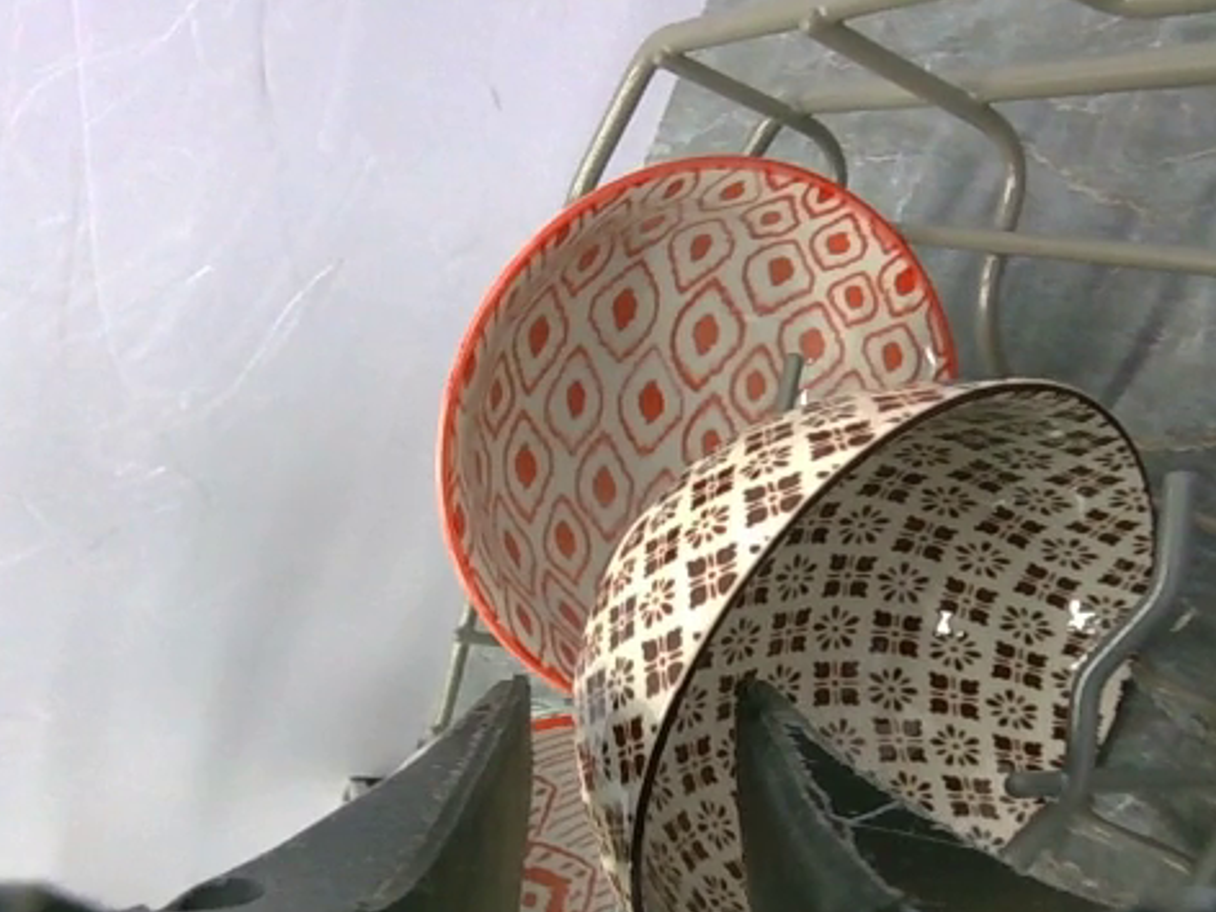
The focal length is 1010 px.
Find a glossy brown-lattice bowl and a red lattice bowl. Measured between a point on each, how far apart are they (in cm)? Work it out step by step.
Glossy brown-lattice bowl: at (915, 555), depth ≈ 20.4 cm
Red lattice bowl: at (629, 343), depth ≈ 24.0 cm
Offset across the image ≈ 7.8 cm
Depth offset = 24.0 - 20.4 = 3.6 cm
Distance = √(offset across the image² + depth offset²) = √(7.8² + 3.6²) = 8.6 cm
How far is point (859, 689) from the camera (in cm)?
21.5
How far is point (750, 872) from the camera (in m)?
0.128
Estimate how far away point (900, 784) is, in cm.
21.0
